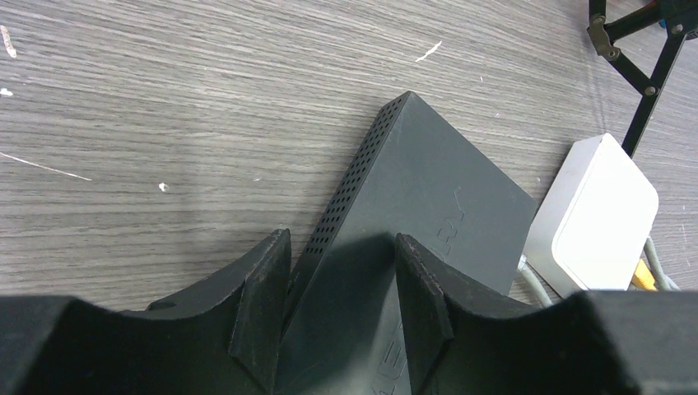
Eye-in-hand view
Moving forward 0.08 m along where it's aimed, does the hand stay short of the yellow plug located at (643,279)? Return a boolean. false
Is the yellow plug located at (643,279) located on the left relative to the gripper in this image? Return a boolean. false
